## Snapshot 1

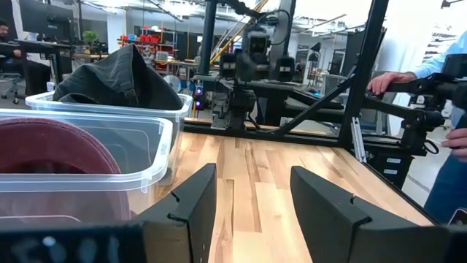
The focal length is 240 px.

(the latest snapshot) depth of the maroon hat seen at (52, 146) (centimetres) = 21.0
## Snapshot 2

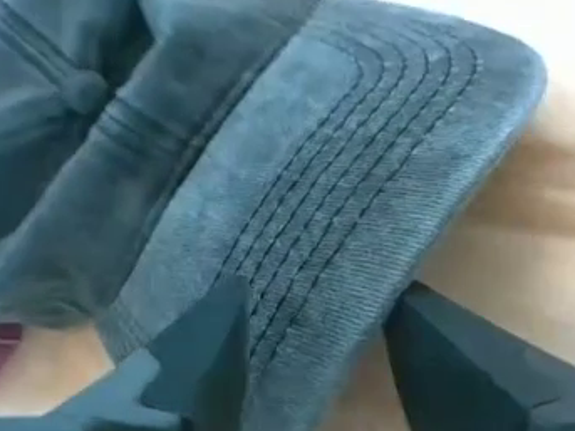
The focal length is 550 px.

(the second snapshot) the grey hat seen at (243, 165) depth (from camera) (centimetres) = 12.6
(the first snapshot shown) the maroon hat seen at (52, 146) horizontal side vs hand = left
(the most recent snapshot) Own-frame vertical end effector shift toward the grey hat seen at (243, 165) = up
